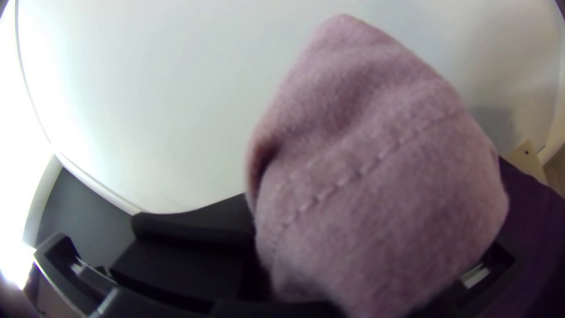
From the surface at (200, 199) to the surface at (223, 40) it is 54.9 cm.
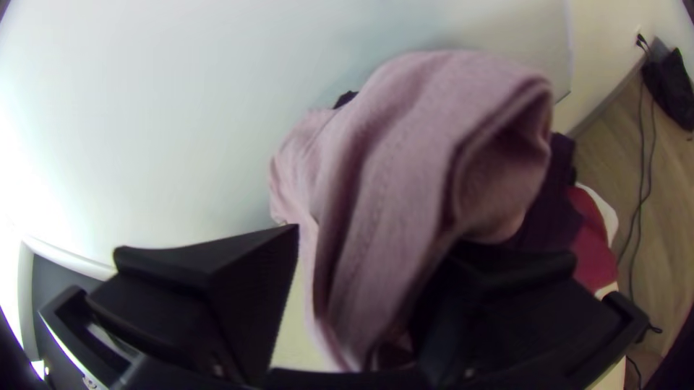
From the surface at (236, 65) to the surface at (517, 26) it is 46.5 cm.
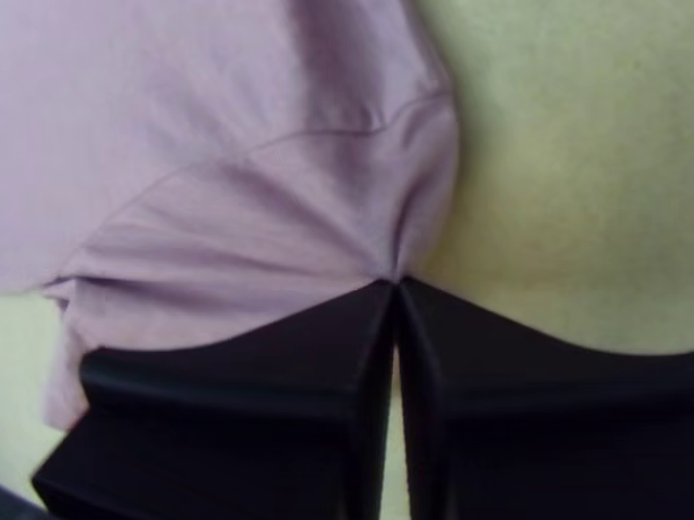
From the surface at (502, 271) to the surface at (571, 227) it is 2.2 cm.
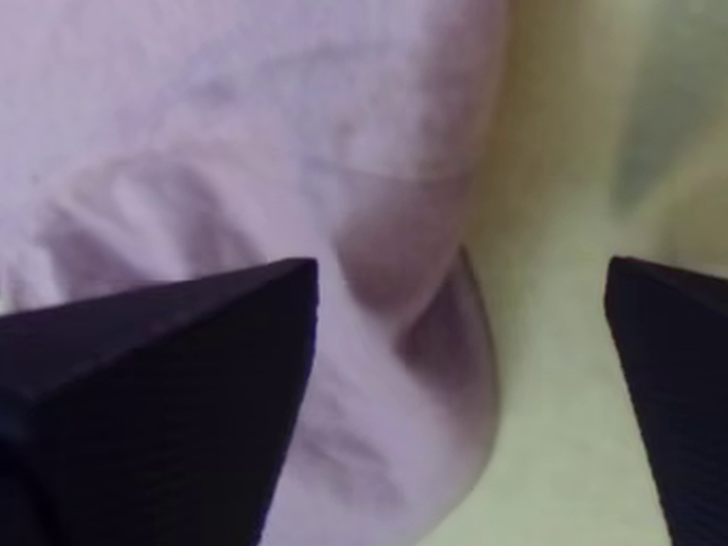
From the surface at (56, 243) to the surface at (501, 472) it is 12.2 cm.
